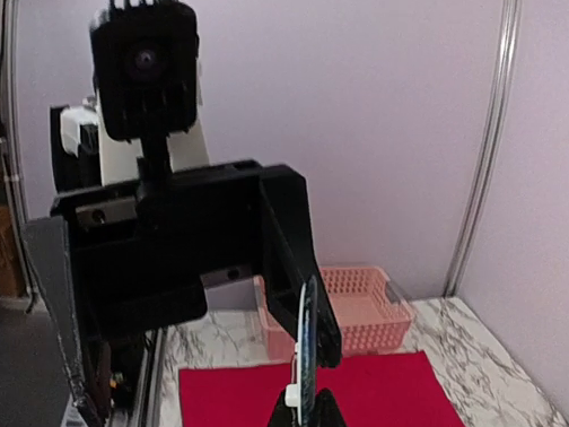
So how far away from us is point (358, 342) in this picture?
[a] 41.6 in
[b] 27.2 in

[b] 27.2 in

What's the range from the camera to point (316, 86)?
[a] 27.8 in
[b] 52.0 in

[a] 27.8 in

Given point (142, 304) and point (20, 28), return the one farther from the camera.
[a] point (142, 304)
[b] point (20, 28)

[b] point (20, 28)

